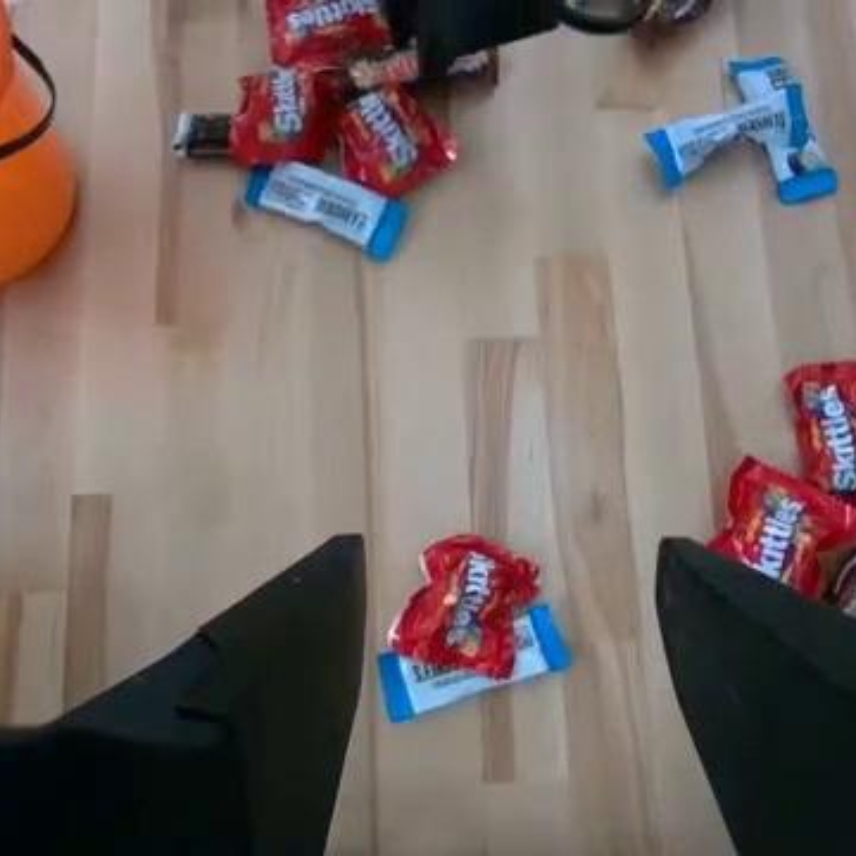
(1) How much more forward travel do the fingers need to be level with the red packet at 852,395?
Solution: 11.9 inches
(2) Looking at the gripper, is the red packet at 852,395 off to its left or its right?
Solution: right
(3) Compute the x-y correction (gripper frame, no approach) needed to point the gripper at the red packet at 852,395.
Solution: 8.3 inches right / 2.6 inches down
